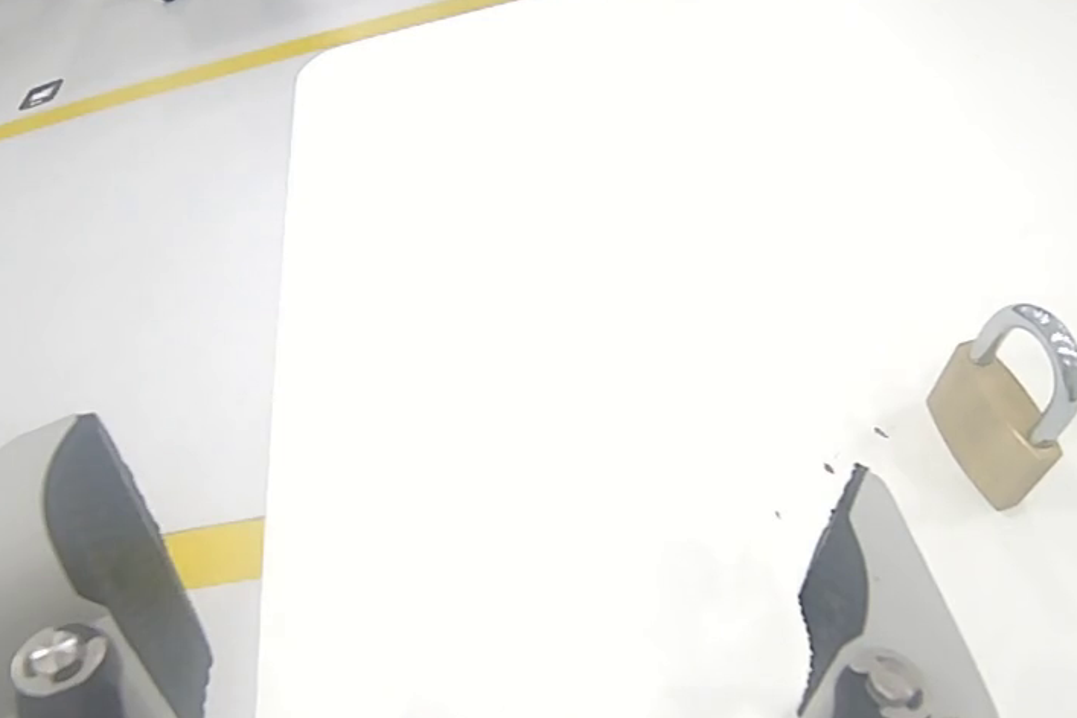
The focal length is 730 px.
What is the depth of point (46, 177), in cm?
177.1
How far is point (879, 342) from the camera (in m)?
0.268
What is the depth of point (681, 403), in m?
0.271
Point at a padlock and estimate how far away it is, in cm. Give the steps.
Location: (993, 429)
Endpoints: (965, 342), (1061, 455)
Size in pixels = sqrt((1061 - 965)**2 + (455 - 342)**2) = 148 px
Physical size ~ 4.2 cm
Depth = focal length * physical size / size in pixels = 730 * 4.2 / 148 = 20.7 cm
